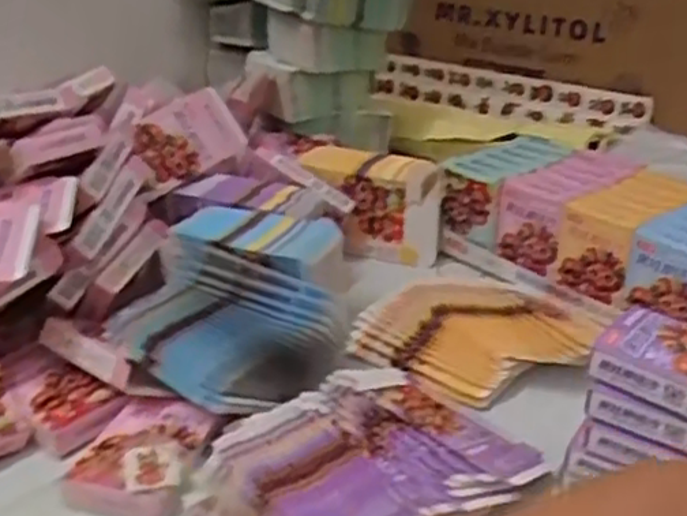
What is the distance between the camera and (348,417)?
1.735 ft

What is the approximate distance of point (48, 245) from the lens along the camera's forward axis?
0.60 m

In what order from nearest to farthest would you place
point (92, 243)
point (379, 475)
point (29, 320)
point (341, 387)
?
point (379, 475) < point (341, 387) < point (92, 243) < point (29, 320)

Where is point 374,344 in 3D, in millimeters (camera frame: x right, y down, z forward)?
(25, 70, 658)

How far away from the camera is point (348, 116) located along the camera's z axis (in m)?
1.02

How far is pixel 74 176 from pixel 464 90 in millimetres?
765

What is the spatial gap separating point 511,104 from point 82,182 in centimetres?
76.3

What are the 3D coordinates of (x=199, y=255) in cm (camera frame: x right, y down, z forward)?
(-10.9, -0.2, 63.2)

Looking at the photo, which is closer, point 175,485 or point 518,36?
point 175,485

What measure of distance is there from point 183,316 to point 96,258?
0.350 feet

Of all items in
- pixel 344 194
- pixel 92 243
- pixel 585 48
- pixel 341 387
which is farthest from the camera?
pixel 585 48

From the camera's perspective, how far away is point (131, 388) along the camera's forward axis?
56.7 cm

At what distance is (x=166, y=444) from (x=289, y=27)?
0.48 metres

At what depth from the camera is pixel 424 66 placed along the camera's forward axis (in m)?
1.29

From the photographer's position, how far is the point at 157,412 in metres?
0.56

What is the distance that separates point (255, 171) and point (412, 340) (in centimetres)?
25.4

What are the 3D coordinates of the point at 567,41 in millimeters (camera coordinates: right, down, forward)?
(321, -310, 1145)

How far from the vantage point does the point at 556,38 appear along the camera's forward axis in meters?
1.17

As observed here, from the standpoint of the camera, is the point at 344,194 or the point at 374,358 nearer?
the point at 374,358

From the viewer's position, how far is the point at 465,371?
2.000ft

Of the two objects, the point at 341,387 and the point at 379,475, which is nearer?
the point at 379,475

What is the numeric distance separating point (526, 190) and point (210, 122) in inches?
11.93

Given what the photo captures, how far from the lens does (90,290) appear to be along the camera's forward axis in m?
0.65
